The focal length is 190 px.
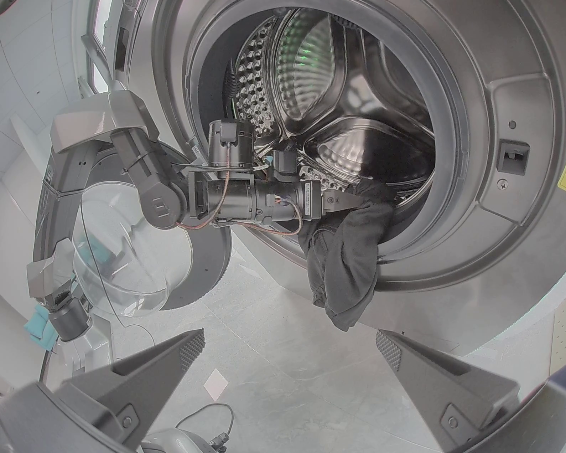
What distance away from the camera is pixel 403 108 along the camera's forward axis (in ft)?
0.97

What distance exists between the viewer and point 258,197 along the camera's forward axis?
0.665ft

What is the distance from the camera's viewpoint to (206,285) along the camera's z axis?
42.1cm

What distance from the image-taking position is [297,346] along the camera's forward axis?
1.556ft

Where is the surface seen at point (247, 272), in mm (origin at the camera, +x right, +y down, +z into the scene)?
(-159, 205, 806)

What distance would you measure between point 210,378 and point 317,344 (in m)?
0.40

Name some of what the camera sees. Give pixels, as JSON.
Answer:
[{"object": "floor", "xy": [256, 421]}]

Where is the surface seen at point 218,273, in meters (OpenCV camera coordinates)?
(-0.153, 0.110, 0.417)

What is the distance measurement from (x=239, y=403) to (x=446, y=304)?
0.58 m

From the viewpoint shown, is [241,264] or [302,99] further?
[241,264]

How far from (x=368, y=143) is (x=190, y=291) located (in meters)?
0.56

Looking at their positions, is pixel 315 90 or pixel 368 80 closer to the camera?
pixel 368 80

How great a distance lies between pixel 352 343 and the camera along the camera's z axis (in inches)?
16.48

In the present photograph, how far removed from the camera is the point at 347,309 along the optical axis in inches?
10.11

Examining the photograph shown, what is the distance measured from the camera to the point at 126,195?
0.885 ft

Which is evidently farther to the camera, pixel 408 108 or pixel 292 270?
pixel 292 270

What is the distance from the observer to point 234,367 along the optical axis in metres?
0.49

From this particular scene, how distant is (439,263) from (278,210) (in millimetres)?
198
